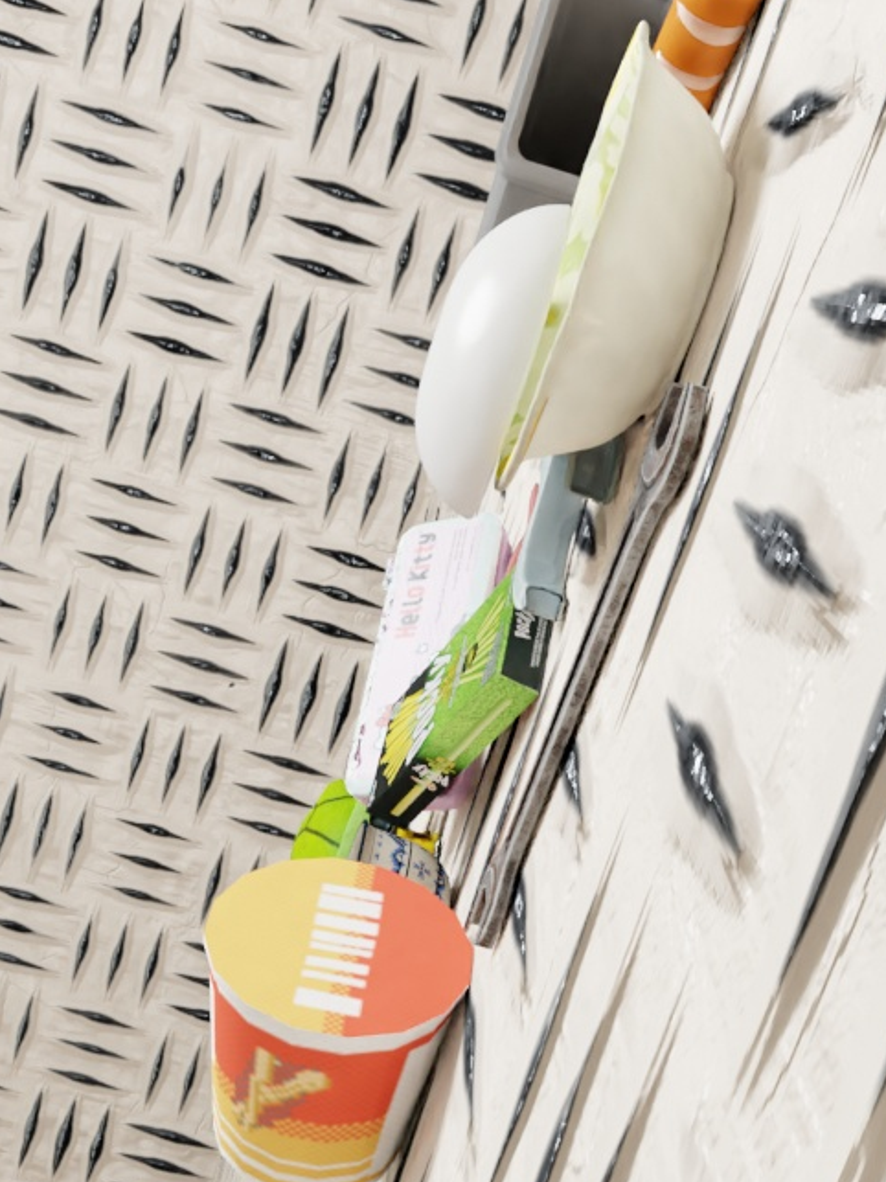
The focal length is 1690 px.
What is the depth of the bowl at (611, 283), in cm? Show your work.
Edges: (643, 29), (537, 458)
True size ≈ 19.7 cm
Size in the image = √((643 − 537)² + (458 − 29)²) = 442 px
Distance from the camera = focal length × true size ÷ size in the image = 1690 × 19.7 ÷ 442 = 75.3 cm
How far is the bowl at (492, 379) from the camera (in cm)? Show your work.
Edges: (540, 205), (445, 512)
True size ≈ 14.8 cm
Size in the image = √((540 − 445)² + (512 − 205)²) = 321 px
Distance from the camera = focal length × true size ÷ size in the image = 1690 × 14.8 ÷ 321 = 77.9 cm
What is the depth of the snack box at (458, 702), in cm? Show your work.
Edges: (545, 618), (368, 815)
True size ≈ 14.3 cm
Size in the image = √((545 − 368)² + (815 − 618)²) = 265 px
Distance from the camera = focal length × true size ÷ size in the image = 1690 × 14.3 ÷ 265 = 91.2 cm
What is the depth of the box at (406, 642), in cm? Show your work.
Edges: (500, 518), (343, 784)
True size ≈ 19.1 cm
Size in the image = √((500 − 343)² + (784 − 518)²) = 309 px
Distance from the camera = focal length × true size ÷ size in the image = 1690 × 19.1 ÷ 309 = 104.5 cm
